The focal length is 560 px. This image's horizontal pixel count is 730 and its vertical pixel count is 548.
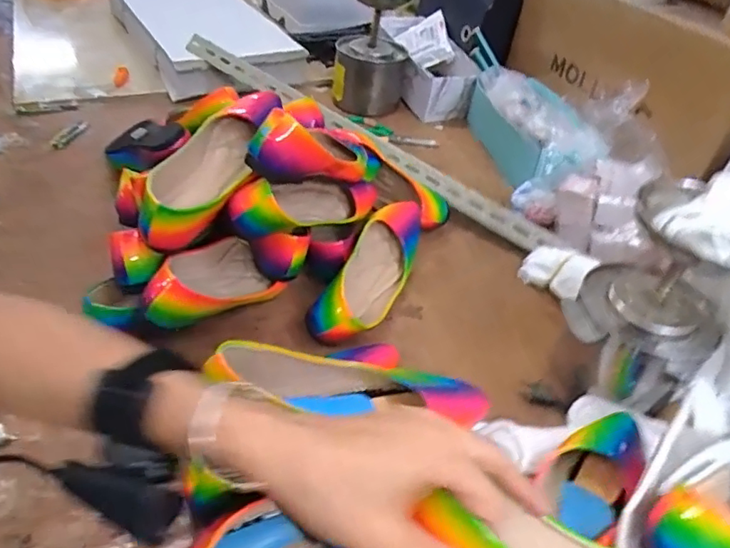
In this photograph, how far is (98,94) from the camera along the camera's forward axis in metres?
1.10

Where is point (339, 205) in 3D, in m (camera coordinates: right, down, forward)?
(-0.034, -0.091, 0.747)

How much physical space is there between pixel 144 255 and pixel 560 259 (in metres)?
0.50

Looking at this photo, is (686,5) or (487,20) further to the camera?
(487,20)

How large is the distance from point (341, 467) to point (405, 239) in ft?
1.70

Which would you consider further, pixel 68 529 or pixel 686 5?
pixel 686 5

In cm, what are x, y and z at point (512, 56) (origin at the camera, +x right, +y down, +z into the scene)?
(31.2, -46.0, 117.9)

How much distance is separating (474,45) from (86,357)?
3.211 feet

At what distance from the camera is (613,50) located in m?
1.10

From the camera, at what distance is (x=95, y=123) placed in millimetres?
1029

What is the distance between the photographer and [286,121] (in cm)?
56.3

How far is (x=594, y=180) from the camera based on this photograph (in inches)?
30.94

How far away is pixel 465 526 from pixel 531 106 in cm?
90.9

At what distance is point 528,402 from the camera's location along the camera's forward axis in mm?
591

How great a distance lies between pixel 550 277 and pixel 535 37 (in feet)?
2.15

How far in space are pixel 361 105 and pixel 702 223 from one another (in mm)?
829

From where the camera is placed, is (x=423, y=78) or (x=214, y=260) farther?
(x=423, y=78)

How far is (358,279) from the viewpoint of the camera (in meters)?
0.67

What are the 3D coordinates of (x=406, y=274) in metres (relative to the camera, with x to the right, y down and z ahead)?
(0.056, 0.000, 0.744)

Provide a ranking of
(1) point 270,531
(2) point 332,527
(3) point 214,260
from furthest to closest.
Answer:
(3) point 214,260 → (1) point 270,531 → (2) point 332,527

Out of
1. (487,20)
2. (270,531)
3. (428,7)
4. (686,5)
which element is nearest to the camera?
(270,531)

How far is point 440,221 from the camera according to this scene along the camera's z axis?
0.80 m

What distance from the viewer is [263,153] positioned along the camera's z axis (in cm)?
56.1
